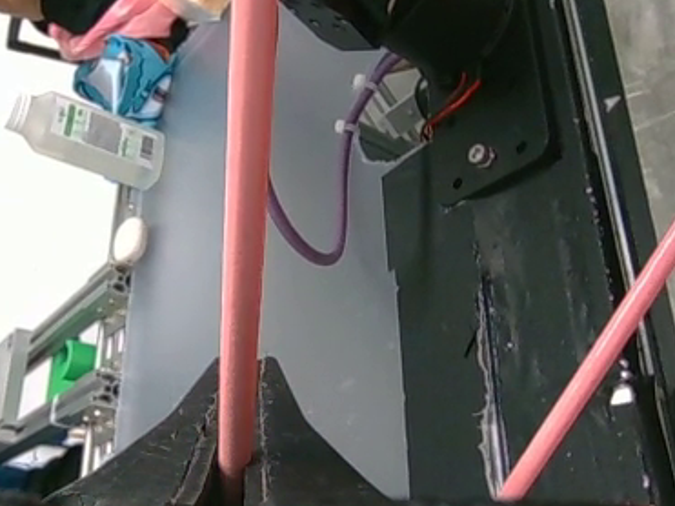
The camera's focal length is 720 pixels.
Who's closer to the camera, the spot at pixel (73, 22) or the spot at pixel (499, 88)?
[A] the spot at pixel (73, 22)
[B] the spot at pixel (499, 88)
B

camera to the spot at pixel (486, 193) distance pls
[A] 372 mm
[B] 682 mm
A

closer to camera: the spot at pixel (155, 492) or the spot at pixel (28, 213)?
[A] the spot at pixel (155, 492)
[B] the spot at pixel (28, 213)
A

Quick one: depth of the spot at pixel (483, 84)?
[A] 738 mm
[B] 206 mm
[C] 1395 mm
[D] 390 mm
D

